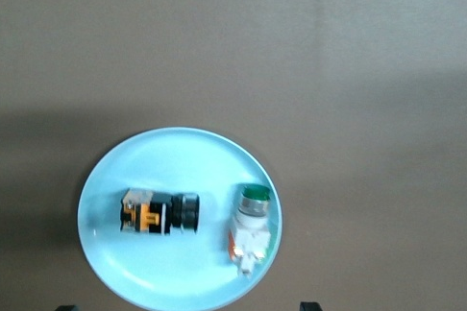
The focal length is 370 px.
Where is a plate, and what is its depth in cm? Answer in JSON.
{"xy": [179, 272], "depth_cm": 37.1}
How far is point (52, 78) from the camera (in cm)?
31.4
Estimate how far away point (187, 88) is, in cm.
32.1
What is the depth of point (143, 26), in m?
0.305
